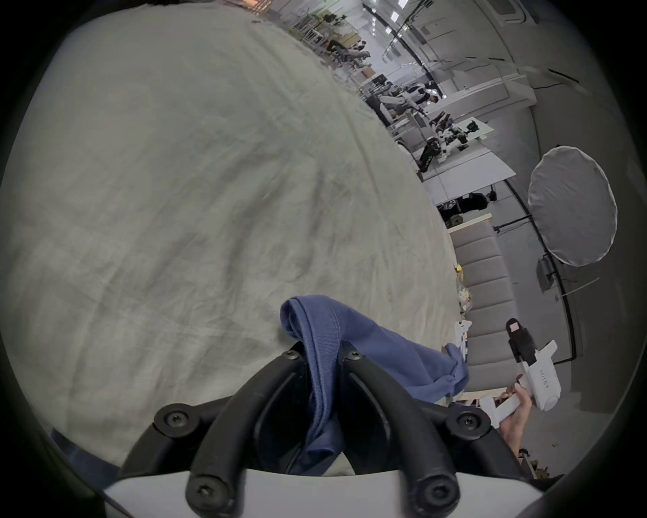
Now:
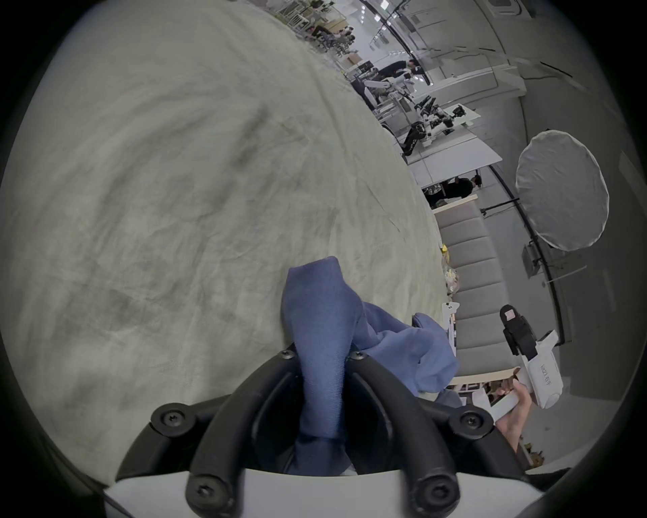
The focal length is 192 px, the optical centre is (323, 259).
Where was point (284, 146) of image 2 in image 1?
[338, 204]
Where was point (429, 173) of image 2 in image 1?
[445, 189]
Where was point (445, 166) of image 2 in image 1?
[460, 182]
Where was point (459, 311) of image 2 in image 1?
[471, 329]
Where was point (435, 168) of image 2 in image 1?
[450, 184]
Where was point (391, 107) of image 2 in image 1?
[406, 122]
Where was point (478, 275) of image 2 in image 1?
[490, 293]
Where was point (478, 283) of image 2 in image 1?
[490, 301]
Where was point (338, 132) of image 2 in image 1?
[371, 175]
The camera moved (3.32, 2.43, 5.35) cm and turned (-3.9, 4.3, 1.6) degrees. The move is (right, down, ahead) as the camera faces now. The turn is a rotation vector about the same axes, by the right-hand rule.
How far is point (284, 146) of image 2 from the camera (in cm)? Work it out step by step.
Same point in image 1: (338, 204)
Lens distortion: too large to triangulate
Depth: about 14.7 cm
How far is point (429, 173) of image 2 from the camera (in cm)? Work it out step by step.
Same point in image 1: (445, 189)
Lens distortion: too large to triangulate
Depth: about 266.8 cm
